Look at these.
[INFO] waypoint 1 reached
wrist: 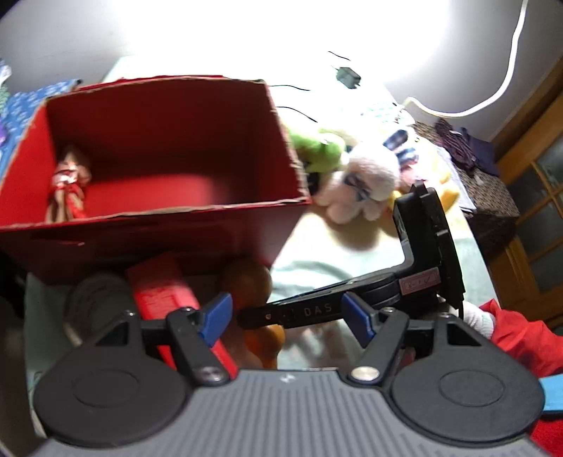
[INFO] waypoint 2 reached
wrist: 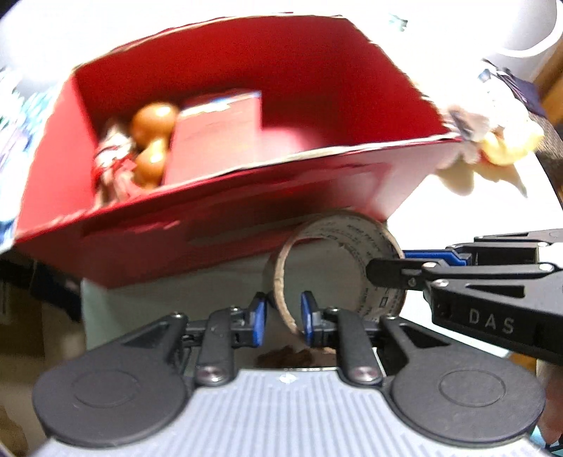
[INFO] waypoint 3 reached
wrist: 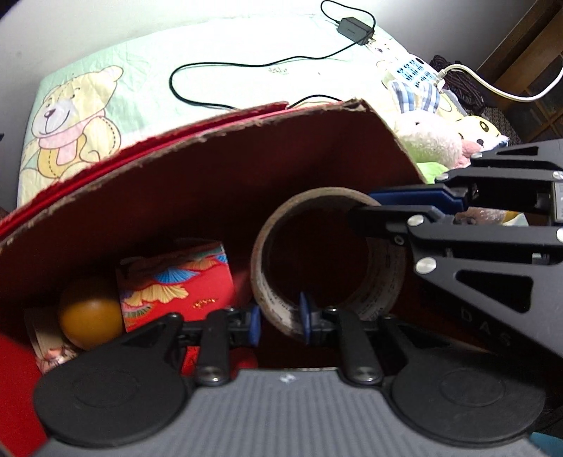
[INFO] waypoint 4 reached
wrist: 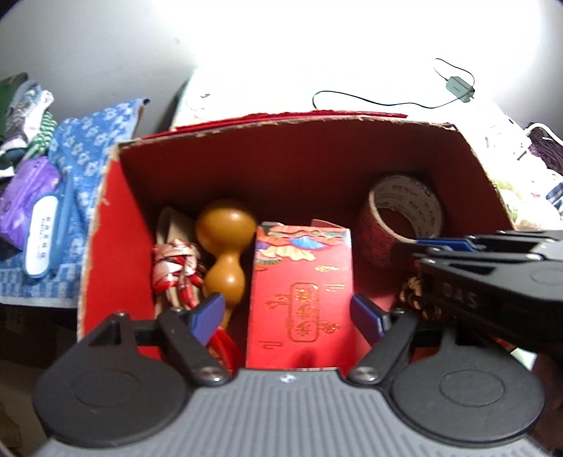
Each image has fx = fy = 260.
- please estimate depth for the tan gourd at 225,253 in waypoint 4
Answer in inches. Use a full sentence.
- The tan gourd at 225,253 in waypoint 4 lies at roughly 9.0in from the camera.
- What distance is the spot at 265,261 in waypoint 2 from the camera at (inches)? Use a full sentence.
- Seen from the camera, the spot at 265,261 in waypoint 2 lies at a depth of 9.3in.
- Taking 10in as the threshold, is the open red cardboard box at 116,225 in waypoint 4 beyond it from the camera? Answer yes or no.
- No
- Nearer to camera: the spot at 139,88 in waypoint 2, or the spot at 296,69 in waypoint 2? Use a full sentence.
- Of the spot at 139,88 in waypoint 2 and the spot at 296,69 in waypoint 2, nearest the camera position is the spot at 139,88 in waypoint 2.
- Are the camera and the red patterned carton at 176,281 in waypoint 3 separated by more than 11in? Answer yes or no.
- No
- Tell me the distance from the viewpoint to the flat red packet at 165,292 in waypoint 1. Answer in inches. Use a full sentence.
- The range from the camera to the flat red packet at 165,292 in waypoint 1 is 7.3in.
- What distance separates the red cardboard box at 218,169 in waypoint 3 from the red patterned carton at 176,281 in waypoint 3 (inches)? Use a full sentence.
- The red patterned carton at 176,281 in waypoint 3 lies at a distance from the red cardboard box at 218,169 in waypoint 3 of about 3.2in.
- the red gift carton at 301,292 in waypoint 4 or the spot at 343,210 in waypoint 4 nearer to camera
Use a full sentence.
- Of the red gift carton at 301,292 in waypoint 4 and the spot at 343,210 in waypoint 4, nearest the camera position is the red gift carton at 301,292 in waypoint 4.
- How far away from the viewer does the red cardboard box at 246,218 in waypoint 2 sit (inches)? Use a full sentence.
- The range from the camera to the red cardboard box at 246,218 in waypoint 2 is 6.3in.
